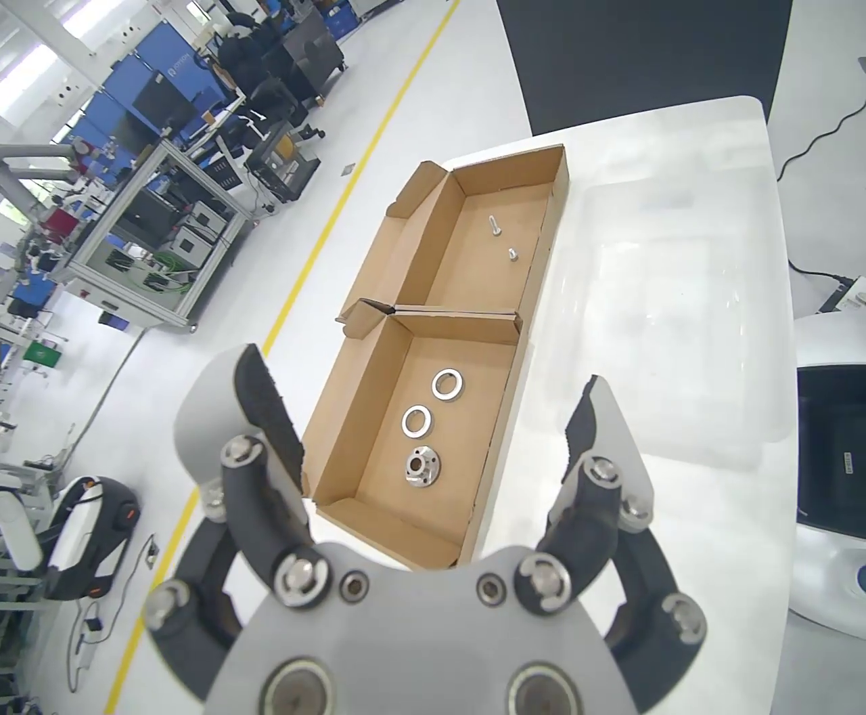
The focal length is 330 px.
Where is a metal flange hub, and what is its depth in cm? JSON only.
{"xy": [420, 466], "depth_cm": 46.6}
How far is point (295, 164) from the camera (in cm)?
280.0
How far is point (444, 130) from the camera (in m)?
2.093
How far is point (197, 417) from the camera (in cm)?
8.2
